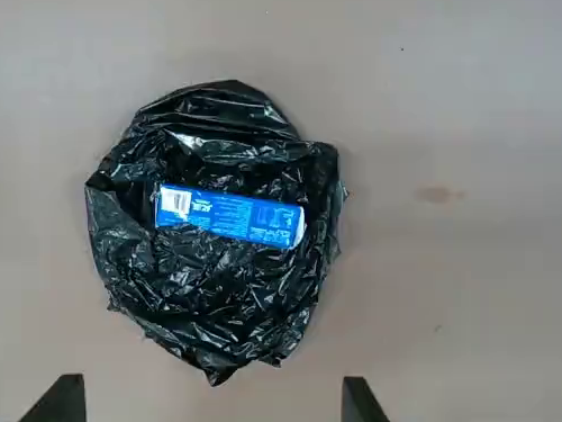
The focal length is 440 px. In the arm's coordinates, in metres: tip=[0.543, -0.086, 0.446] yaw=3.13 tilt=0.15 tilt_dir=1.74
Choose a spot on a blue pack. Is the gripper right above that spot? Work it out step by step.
Blue pack: pixel (228, 215)
Where the gripper would land: (228, 197)
Offset right in the picture ~ -0.001 m
Offset up in the picture ~ -0.023 m
Picture right, in the arm's axes = (cos(yaw), sin(yaw)) = (cos(3.13), sin(3.13)) = (-1.000, 0.012)
Picture up, in the arm's axes = (-sin(yaw), cos(yaw)) = (-0.012, -1.000)
Move = offset right * picture right + offset up * picture up = -0.001 * (-1.000, 0.012) + (-0.023) * (-0.012, -1.000) = (0.001, 0.023) m
Target = tip + move = (0.543, -0.086) + (0.001, 0.023) = (0.544, -0.063) m
Distance to move = sqrt(0.001**2 + 0.023**2) = 0.023 m
Lined up (within 0.02 m)? 0.023 >= 0.02, so no
